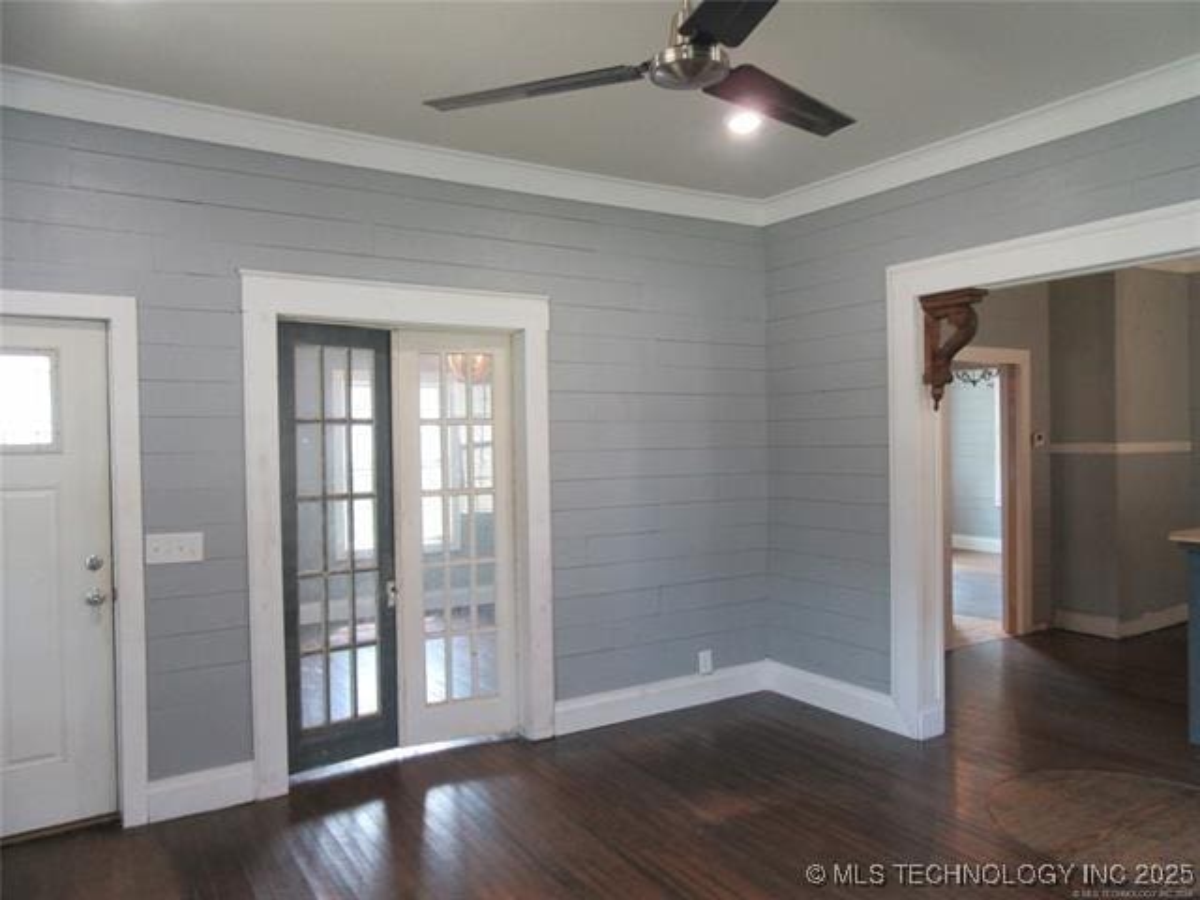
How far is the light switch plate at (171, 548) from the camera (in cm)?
337.7
